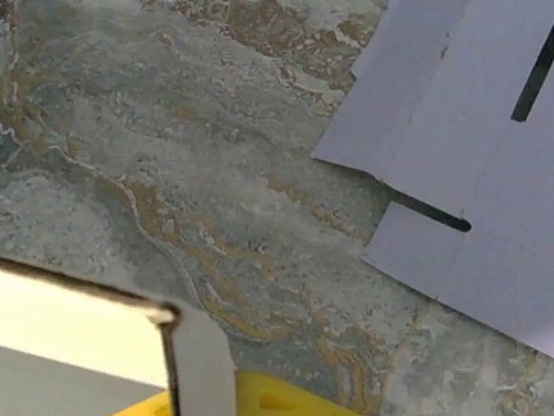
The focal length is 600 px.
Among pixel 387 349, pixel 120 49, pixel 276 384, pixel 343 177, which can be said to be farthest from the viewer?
pixel 120 49

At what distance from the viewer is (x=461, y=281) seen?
20.6 cm

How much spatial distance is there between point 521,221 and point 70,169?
169 millimetres

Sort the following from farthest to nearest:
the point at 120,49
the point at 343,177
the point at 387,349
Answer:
1. the point at 120,49
2. the point at 343,177
3. the point at 387,349

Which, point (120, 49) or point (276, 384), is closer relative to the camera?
point (276, 384)

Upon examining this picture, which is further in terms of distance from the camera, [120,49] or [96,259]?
[120,49]

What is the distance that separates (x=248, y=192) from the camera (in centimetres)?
22.9

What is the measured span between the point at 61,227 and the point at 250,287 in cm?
7.9

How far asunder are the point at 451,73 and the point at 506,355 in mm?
99

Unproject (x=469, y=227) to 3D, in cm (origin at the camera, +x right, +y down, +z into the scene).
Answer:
(6.5, 0.7, 21.1)

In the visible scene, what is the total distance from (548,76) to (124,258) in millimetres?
166

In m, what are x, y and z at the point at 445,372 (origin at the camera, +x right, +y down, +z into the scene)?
(0.055, 0.054, 0.204)

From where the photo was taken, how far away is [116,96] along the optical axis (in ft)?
0.81

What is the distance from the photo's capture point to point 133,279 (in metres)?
0.22

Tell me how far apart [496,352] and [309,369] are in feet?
0.20

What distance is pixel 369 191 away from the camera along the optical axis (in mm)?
227

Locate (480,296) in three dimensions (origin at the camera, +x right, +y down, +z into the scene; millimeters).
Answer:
(66, 29, 204)

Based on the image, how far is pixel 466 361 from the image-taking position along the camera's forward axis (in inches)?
8.07

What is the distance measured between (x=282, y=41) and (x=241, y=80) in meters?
0.03

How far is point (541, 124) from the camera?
21.0 centimetres

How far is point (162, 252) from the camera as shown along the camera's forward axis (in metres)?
0.22

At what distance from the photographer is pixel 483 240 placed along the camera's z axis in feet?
0.67

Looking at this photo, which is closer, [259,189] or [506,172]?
[506,172]
